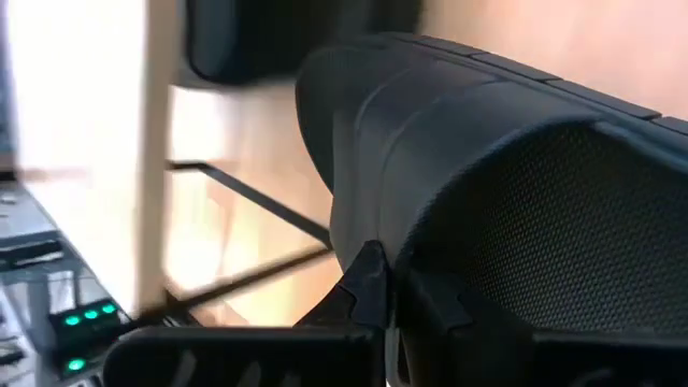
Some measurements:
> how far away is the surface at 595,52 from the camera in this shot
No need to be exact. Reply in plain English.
From the lens, the surface at 595,52 is about 16 cm away.
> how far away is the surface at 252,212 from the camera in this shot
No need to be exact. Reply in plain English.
From the lens, the surface at 252,212 is about 32 cm away.
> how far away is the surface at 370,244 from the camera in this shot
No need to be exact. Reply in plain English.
From the lens, the surface at 370,244 is about 10 cm away.
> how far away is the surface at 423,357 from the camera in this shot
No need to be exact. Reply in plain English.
From the lens, the surface at 423,357 is about 6 cm away.
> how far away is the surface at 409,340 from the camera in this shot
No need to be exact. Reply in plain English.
From the lens, the surface at 409,340 is about 7 cm away.
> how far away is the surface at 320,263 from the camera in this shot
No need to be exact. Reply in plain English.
From the lens, the surface at 320,263 is about 28 cm away.
